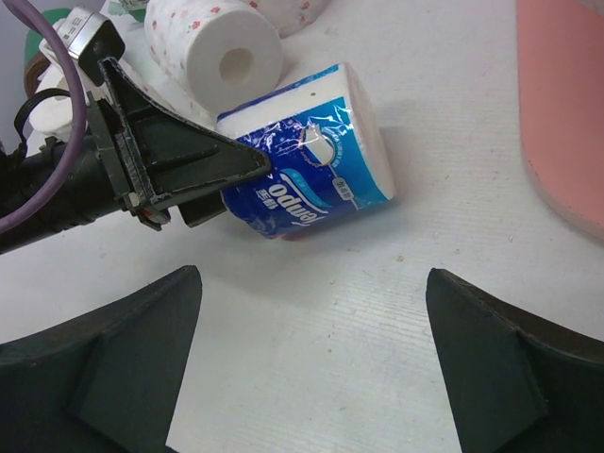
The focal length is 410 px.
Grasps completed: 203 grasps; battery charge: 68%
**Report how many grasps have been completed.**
203 grasps

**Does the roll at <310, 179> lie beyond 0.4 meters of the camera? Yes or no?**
no

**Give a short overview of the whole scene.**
A black robotic gripper reaches in from the left to a blue and white package on a pale tabletop. White rolls and other items are gathered near the top left, and part of a pinkish-red object shows at the right edge. Two dark gripper fingers stick up from the bottom of the view.

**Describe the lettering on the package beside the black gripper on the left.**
It has the brand name "Tempo" in white letters on a blue background, appearing upside down.

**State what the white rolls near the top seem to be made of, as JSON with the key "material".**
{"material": "paper"}

